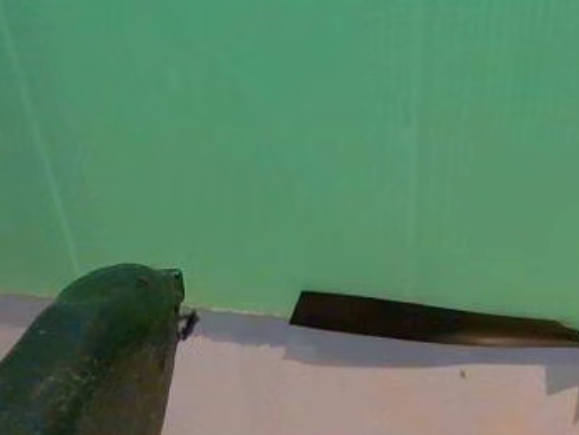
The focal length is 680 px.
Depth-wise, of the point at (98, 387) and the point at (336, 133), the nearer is the point at (98, 387).
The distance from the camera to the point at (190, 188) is nine inches.
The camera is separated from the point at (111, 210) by nine inches.
